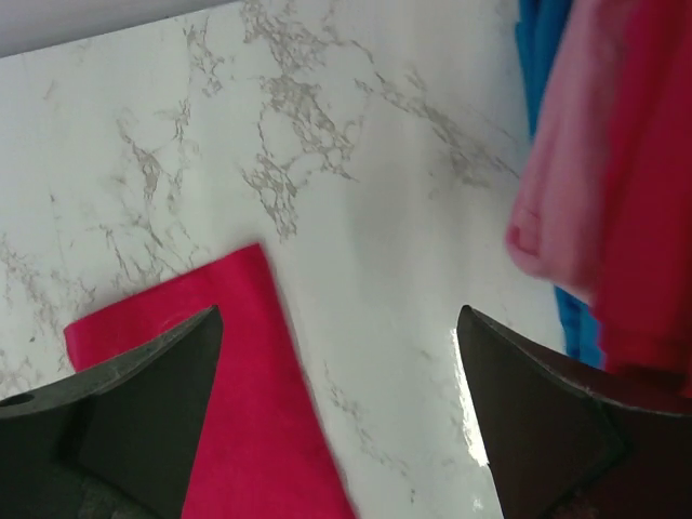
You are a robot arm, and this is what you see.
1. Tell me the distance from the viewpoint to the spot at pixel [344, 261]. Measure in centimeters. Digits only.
24.5
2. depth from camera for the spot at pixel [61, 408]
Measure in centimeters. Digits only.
6.8
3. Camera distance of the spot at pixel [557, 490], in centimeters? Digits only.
8.2
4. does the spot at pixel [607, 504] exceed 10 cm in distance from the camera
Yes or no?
no
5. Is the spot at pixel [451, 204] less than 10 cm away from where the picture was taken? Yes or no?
no
